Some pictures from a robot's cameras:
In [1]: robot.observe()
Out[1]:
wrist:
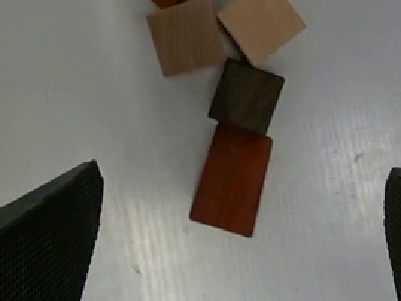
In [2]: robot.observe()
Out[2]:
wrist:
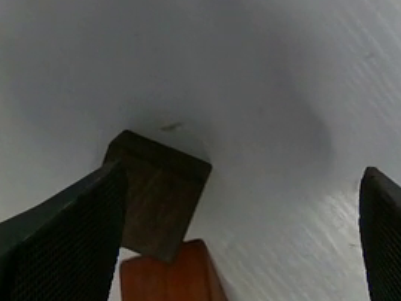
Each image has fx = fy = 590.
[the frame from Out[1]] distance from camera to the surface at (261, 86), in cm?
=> 27.7 cm
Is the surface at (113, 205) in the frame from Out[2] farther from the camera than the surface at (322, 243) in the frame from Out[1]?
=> no
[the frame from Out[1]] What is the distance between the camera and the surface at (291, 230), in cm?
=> 29.9 cm
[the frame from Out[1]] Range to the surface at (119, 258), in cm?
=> 30.3 cm
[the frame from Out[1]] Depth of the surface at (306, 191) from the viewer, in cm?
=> 29.7 cm
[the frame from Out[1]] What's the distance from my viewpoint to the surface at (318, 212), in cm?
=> 29.8 cm
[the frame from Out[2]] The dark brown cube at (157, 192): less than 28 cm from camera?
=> yes
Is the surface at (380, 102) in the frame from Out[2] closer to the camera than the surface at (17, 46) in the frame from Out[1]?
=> yes
